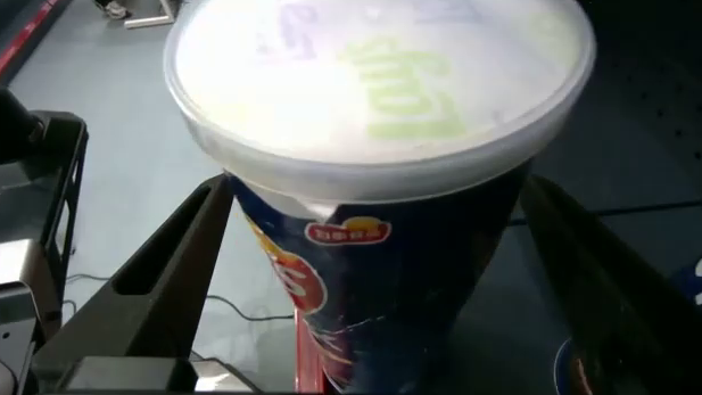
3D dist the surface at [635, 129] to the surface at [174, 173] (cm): 147
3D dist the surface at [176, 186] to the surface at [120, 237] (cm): 27
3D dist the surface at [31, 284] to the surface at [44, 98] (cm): 217
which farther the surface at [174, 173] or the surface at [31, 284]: surface at [174, 173]
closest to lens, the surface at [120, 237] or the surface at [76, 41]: surface at [120, 237]
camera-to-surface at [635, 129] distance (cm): 33
